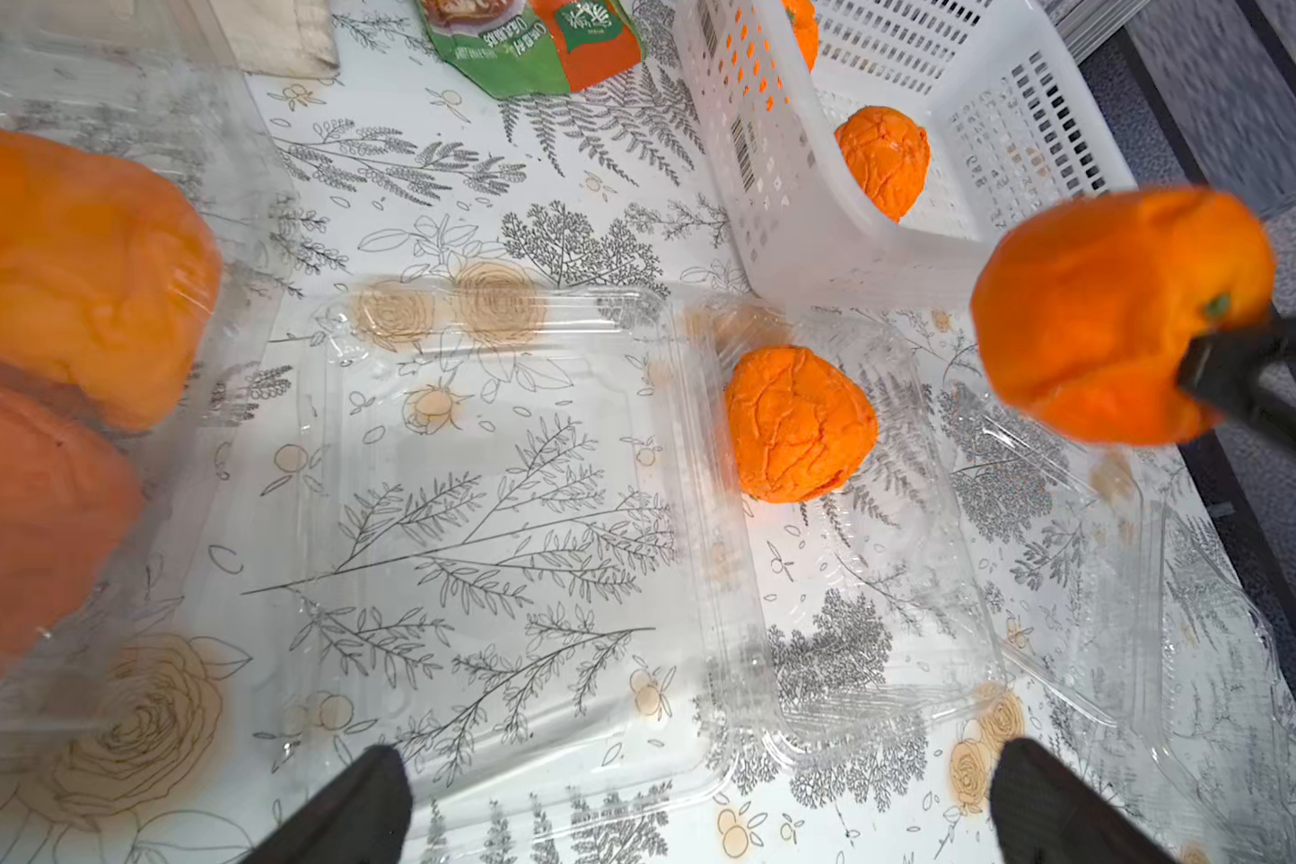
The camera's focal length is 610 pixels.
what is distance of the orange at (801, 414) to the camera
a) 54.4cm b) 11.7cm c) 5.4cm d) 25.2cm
d) 25.2cm
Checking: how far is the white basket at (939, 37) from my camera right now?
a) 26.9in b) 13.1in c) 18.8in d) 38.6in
c) 18.8in
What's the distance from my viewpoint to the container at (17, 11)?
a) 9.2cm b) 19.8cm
b) 19.8cm
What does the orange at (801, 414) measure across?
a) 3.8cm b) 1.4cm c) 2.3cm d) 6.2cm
d) 6.2cm
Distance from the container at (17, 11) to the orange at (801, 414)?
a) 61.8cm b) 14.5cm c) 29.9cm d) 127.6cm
c) 29.9cm
